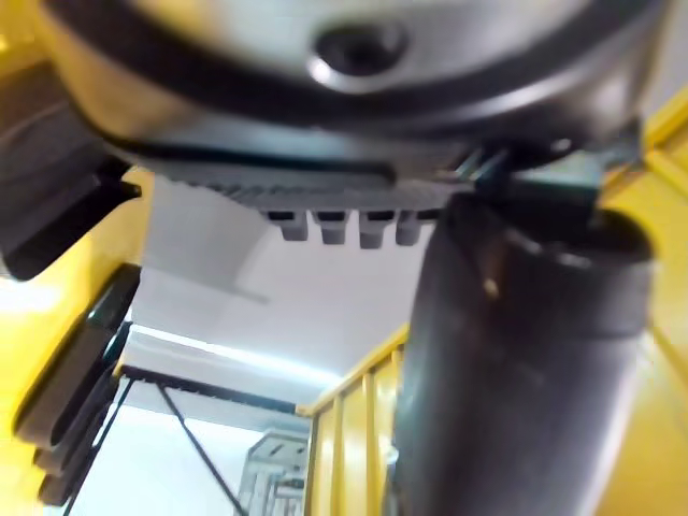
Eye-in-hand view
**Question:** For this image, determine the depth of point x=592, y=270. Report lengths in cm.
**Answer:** 4.3 cm

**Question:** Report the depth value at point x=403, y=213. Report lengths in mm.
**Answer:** 88 mm

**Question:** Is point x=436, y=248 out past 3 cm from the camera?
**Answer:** Yes

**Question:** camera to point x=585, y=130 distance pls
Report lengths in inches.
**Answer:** 1.8 in

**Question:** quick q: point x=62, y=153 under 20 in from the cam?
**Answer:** Yes

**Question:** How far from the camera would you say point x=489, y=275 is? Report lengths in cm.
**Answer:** 5.2 cm

